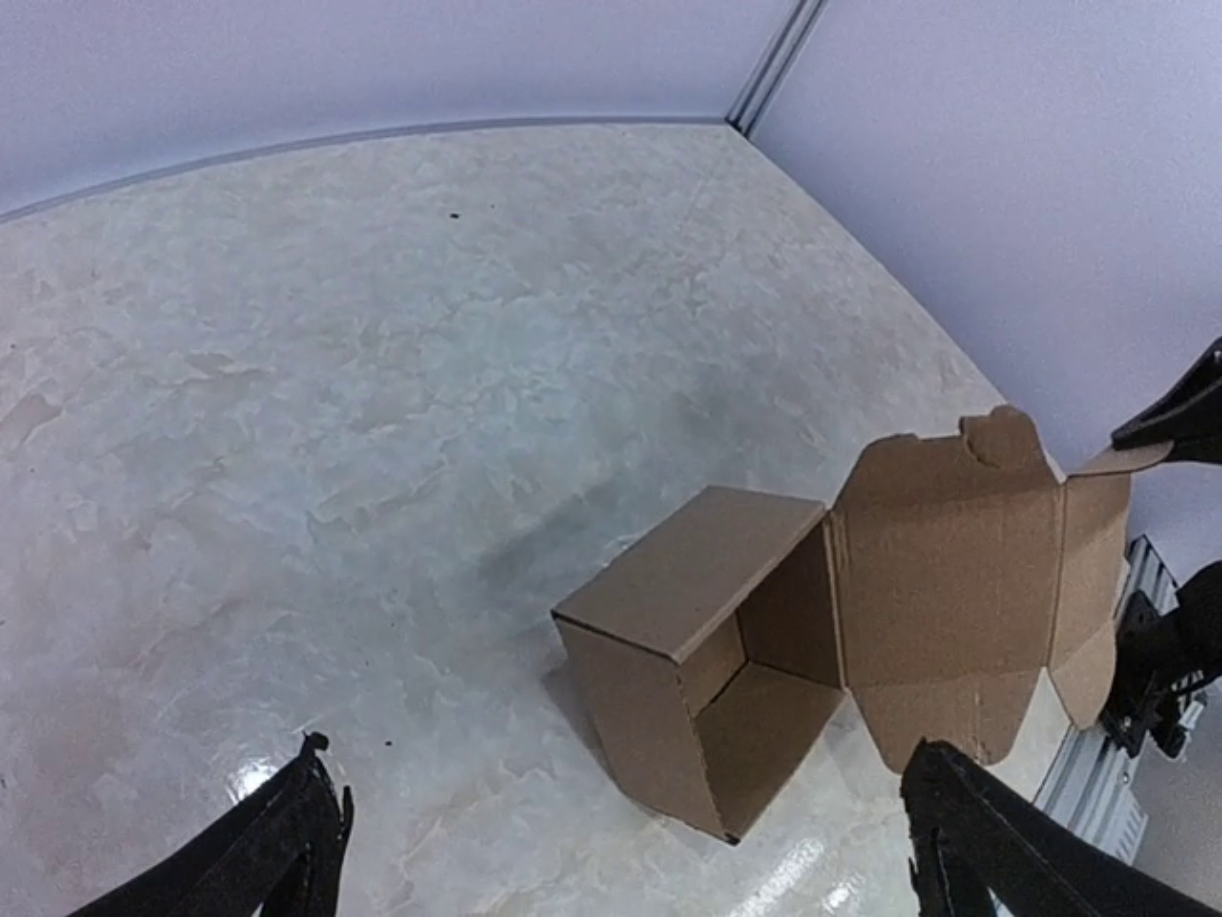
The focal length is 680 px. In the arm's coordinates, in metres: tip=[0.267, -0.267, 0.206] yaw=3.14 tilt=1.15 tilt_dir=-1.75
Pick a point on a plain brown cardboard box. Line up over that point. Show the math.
Plain brown cardboard box: at (957, 574)
Spot straight below the gripper: (445, 860)
Offset right in the picture ≈ 0.176 m
Offset up in the picture ≈ 0.096 m
Picture right, in the arm's axes = (cos(yaw), sin(yaw)) = (cos(3.14), sin(3.14)) = (-1.000, 0.002)
Picture up, in the arm's axes = (-sin(yaw), cos(yaw)) = (-0.002, -1.000)
Move = offset right × picture right + offset up × picture up = 0.176 × (-1.000, 0.002) + 0.096 × (-0.002, -1.000) = (-0.176, -0.096) m
Goal = tip + move = (0.267, -0.267) + (-0.176, -0.096) = (0.091, -0.363) m
Distance to move = √((-0.176)² + (-0.096)²) = 0.200 m
Lined up before moving (within 0.02 m)? 0.200 ≥ 0.02, so no
